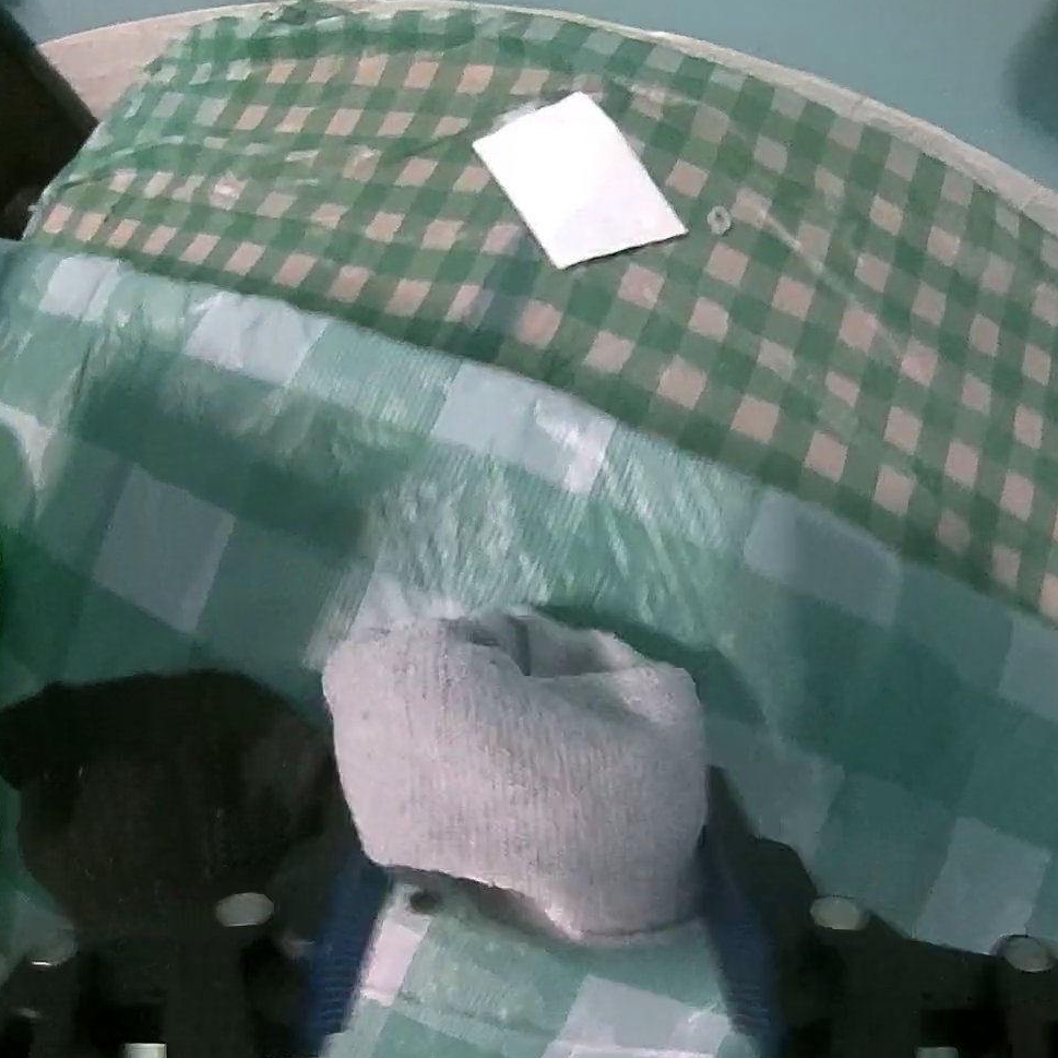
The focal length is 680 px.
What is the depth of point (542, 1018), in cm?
12.4
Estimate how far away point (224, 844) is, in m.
0.097
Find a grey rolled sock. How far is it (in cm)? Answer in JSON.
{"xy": [514, 771], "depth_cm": 8.1}
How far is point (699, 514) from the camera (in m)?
0.131
